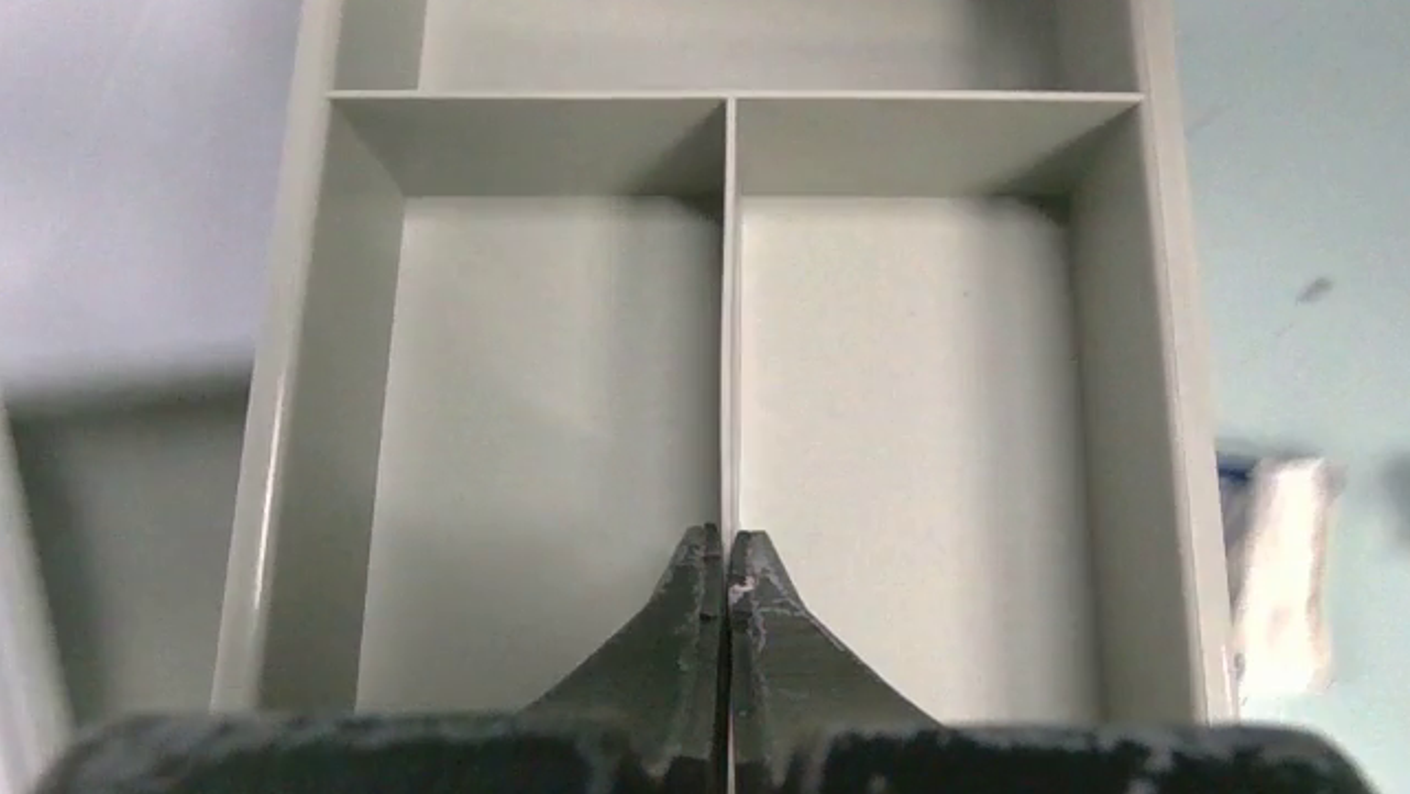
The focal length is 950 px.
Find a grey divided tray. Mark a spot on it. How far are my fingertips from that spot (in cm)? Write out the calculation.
Where the fingertips would meet: pixel (731, 547), depth ≈ 14.9 cm
Grey divided tray: pixel (854, 56), depth ≈ 17.9 cm
Forward = object depth - fingertip depth = 17.9 - 14.9 = 3.0 cm
Right of the fingertips ≈ 2.3 cm
Down from the fingertips ≈ -8.9 cm
Straight-line distance = sqrt(forward^2 + right^2 + down^2) = sqrt(3.0^2 + 2.3^2 + (-8.9)^2) = 9.7 cm
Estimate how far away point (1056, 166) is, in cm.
16.4
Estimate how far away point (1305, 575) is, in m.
0.33
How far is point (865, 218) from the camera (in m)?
0.18
